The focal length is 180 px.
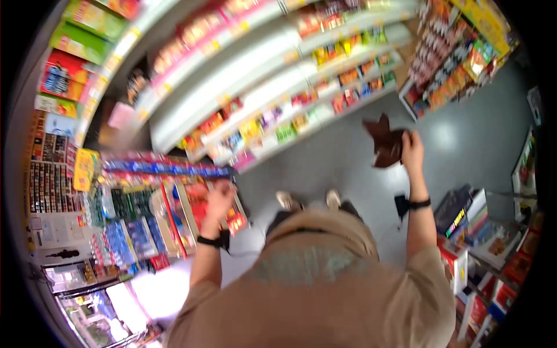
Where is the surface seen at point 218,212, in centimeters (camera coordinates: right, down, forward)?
(-16.3, 12.9, 46.5)

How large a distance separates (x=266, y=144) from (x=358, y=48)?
0.962 m

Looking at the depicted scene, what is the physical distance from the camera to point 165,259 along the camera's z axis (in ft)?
5.385

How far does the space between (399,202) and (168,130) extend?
874 mm

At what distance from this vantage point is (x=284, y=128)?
1.260m

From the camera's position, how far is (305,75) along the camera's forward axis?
0.777 metres

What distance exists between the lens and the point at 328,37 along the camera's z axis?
0.497 metres

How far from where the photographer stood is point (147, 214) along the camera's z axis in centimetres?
156.8

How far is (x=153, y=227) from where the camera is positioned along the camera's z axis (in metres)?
1.571

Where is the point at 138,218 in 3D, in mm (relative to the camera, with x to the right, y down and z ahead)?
(-1479, 566, 1421)

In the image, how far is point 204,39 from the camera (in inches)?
14.10

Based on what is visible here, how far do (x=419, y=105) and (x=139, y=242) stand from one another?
9.545ft

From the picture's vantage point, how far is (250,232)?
4.991ft

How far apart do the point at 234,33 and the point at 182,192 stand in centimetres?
80.4

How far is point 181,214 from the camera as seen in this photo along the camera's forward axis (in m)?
0.837

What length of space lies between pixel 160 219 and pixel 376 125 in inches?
46.82

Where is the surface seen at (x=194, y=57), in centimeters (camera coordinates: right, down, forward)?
(-22.0, -28.9, 37.5)

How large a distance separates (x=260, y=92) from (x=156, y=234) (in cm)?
185.5
